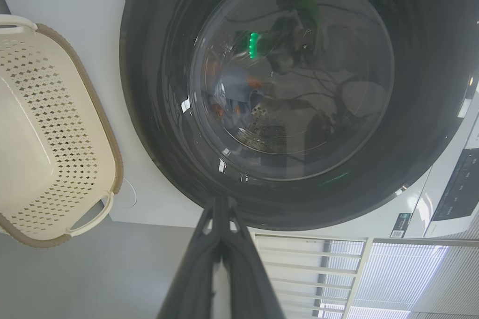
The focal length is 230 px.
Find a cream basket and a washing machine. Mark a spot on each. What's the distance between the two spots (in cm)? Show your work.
Cream basket: pixel (24, 157), depth ≈ 39.1 cm
Washing machine: pixel (317, 108), depth ≈ 34.8 cm
Difference in the image plane ≈ 50.4 cm
Depth difference = 39.1 − 34.8 = 4.3 cm
Straight-line distance = √(difference in the image plane² + depth difference²) = √(50.4² + 4.3²) = 50.6 cm
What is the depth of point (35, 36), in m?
0.299
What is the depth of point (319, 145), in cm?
36.3
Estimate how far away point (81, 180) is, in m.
0.428
